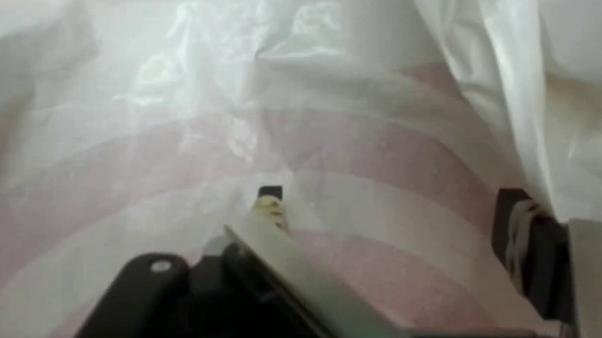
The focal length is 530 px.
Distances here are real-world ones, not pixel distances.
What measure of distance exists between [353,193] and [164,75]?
0.076m

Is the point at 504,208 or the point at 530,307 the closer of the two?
the point at 504,208

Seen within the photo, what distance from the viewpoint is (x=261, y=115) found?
0.178m

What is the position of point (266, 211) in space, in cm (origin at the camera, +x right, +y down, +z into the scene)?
(-0.9, 1.1, 14.3)

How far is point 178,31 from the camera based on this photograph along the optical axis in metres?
0.166

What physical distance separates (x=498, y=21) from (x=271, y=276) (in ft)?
0.268

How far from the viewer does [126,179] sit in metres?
0.168

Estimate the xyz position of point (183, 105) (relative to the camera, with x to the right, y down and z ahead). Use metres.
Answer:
(-0.038, -0.021, 0.169)

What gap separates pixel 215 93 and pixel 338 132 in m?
0.045

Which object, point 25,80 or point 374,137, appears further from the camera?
point 374,137

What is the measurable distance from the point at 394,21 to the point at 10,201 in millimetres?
135

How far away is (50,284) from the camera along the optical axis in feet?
0.550

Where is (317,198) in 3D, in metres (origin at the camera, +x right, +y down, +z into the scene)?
(0.006, 0.010, 0.183)

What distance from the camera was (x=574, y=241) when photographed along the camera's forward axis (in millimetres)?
126

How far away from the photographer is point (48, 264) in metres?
0.167

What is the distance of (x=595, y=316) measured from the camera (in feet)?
0.307

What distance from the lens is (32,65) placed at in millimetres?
152

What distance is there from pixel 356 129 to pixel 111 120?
0.267 feet

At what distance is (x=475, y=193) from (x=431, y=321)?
0.051 m

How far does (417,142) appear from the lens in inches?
7.50
